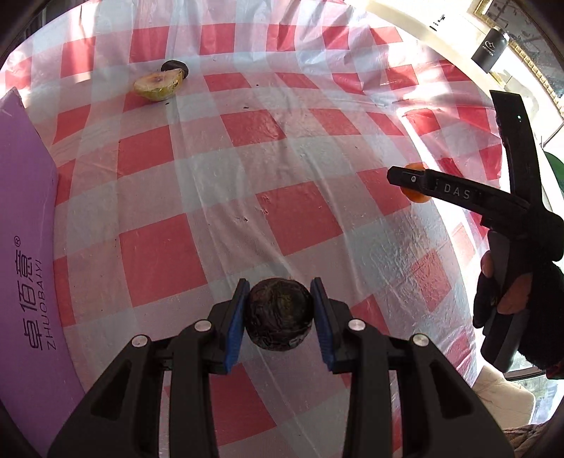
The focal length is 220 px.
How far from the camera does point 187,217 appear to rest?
0.487 feet

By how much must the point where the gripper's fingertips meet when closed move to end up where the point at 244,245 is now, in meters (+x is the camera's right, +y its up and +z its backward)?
(-0.025, 0.025, -0.021)

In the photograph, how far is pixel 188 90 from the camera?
21.3cm

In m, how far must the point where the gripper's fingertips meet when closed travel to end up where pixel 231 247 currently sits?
0.05

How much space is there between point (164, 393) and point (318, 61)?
481 mm

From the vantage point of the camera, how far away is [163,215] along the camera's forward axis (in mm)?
144

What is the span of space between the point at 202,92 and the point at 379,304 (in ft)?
0.98

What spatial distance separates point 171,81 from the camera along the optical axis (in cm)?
17.3

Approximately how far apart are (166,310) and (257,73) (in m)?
0.33

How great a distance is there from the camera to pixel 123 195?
5.57 inches

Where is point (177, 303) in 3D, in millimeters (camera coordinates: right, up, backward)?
(-66, -45, -123)

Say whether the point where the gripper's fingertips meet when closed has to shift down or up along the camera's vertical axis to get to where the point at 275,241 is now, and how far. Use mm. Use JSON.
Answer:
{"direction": "up", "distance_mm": 28}

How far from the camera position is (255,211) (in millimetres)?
164

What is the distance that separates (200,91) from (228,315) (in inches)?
10.26

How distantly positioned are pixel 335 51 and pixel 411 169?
307mm

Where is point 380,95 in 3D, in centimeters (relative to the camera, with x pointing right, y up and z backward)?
(18.6, 25.6, -31.8)

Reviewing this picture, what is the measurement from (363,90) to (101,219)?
0.44 m

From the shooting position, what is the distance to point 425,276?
18.3 centimetres

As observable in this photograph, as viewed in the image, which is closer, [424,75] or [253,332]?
[253,332]

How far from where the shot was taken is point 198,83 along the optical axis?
0.22m

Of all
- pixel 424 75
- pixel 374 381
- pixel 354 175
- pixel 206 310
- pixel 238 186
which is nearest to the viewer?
pixel 374 381

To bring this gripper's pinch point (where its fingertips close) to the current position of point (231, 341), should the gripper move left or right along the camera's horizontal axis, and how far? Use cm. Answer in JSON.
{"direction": "left", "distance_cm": 1.8}

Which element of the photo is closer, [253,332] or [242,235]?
[253,332]

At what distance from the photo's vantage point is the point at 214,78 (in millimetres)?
236

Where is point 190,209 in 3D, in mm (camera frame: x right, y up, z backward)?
(-68, 17, -152)

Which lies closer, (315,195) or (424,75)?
(315,195)

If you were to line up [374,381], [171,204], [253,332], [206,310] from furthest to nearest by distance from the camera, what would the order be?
1. [171,204]
2. [206,310]
3. [253,332]
4. [374,381]
